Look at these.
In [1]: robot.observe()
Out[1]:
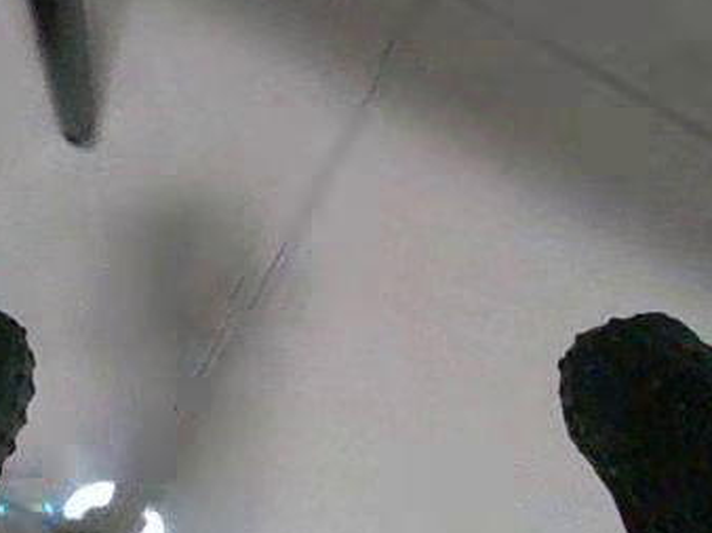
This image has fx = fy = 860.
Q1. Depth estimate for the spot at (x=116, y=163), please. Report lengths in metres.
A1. Roughly 0.645 meters

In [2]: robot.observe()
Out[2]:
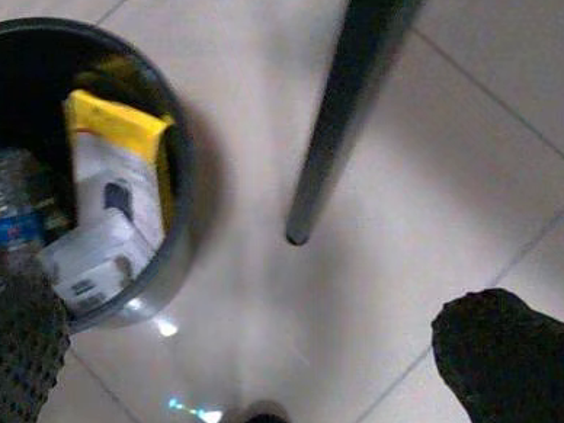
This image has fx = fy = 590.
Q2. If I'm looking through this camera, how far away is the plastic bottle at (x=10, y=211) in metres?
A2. Roughly 0.556 meters

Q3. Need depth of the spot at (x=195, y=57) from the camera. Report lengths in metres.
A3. Roughly 0.711 meters

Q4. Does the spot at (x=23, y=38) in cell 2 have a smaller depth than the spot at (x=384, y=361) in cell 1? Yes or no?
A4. Yes

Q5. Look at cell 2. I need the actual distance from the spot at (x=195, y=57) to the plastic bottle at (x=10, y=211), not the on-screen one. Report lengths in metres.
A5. Roughly 0.287 meters

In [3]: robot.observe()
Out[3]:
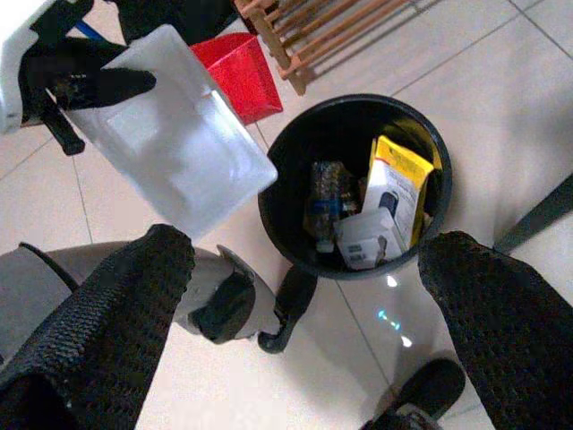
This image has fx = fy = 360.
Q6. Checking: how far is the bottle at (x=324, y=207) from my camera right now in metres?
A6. Roughly 0.634 meters

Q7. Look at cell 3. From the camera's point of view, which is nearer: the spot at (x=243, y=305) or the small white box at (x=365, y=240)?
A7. The spot at (x=243, y=305)

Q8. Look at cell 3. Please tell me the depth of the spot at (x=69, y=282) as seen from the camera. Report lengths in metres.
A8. Roughly 0.235 meters

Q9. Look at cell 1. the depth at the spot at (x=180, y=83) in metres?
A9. Roughly 0.666 meters

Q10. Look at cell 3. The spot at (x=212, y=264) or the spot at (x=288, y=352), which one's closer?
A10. The spot at (x=212, y=264)

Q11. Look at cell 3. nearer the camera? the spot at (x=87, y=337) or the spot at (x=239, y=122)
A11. The spot at (x=87, y=337)

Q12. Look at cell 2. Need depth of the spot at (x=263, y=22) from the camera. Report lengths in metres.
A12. Roughly 0.725 meters

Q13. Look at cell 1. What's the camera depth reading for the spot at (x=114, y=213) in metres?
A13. Roughly 0.639 meters

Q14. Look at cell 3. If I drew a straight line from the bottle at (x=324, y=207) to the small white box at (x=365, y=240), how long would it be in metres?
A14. Roughly 0.091 meters

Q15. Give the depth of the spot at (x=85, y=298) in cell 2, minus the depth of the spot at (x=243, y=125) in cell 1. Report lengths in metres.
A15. -0.114 meters

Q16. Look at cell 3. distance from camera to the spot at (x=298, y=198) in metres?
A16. Roughly 0.643 meters

